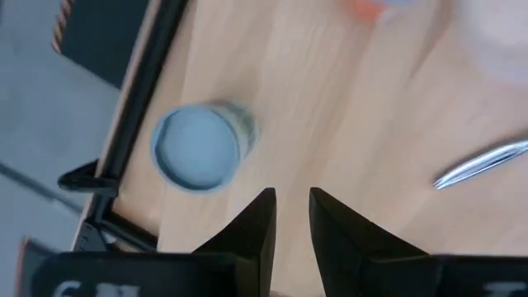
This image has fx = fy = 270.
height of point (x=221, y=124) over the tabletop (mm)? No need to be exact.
Its height is 79 millimeters.

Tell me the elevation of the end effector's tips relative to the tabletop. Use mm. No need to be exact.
I'd estimate 148 millimeters.

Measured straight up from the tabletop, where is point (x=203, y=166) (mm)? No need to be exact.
It's 76 millimeters up.

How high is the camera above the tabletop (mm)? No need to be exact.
The camera is at 249 millimeters.

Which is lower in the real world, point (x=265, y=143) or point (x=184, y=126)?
Point (x=265, y=143) is lower.

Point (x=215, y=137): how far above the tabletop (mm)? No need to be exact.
Its height is 78 millimeters.

